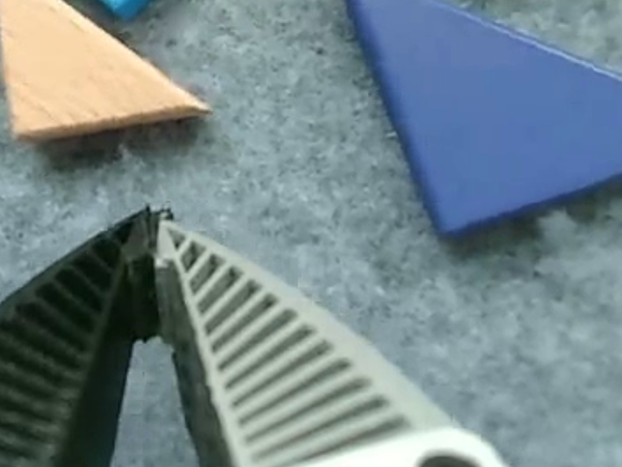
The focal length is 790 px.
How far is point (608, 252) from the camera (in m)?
0.129
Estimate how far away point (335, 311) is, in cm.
13.5
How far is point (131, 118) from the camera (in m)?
0.135
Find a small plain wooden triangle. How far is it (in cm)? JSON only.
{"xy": [76, 81], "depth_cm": 13.5}
